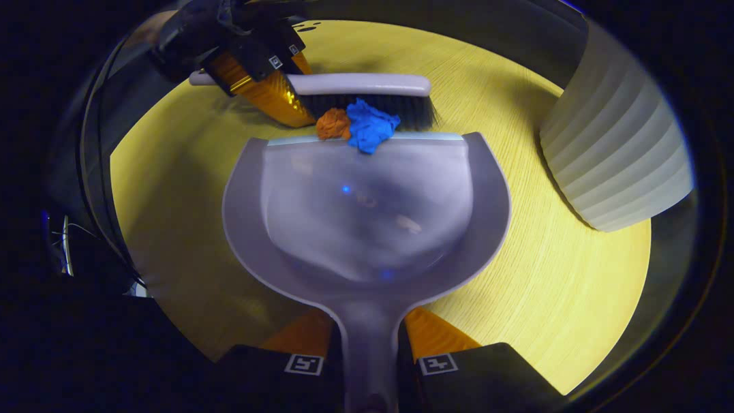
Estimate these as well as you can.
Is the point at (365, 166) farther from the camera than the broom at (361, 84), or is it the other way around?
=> The farther one is the point at (365, 166).
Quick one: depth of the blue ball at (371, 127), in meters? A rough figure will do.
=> Somewhere near 0.16 m.
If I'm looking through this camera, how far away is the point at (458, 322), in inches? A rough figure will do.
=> Roughly 5 in.
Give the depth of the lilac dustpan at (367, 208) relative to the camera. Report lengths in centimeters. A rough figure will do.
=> Maybe 16 cm.
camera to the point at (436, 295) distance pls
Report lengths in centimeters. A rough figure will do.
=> About 11 cm from the camera.
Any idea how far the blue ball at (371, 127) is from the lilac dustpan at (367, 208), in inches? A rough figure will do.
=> Approximately 3 in.
